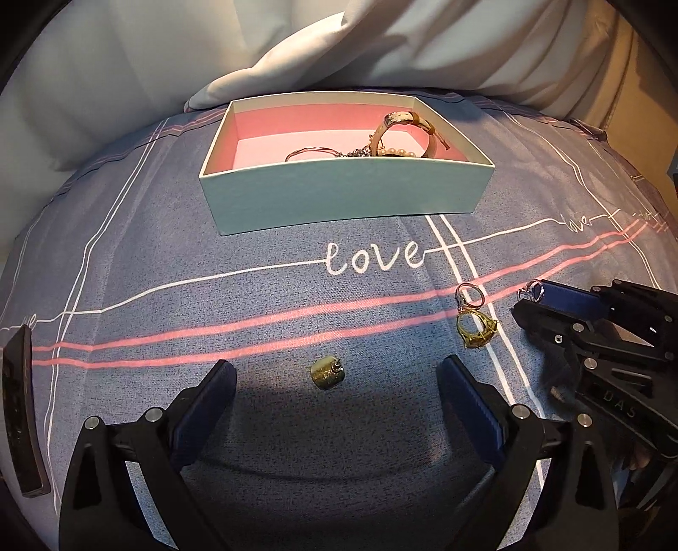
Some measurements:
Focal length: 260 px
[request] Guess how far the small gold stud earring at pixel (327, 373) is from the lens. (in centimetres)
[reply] 11.1 cm.
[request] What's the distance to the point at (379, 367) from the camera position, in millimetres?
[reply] 118 mm.
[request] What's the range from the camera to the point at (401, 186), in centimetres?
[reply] 15.8 cm.
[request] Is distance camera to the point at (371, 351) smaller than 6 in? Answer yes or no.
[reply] Yes.
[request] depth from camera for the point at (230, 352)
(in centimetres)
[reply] 11.8 cm.
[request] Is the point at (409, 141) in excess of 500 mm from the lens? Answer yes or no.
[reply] No.
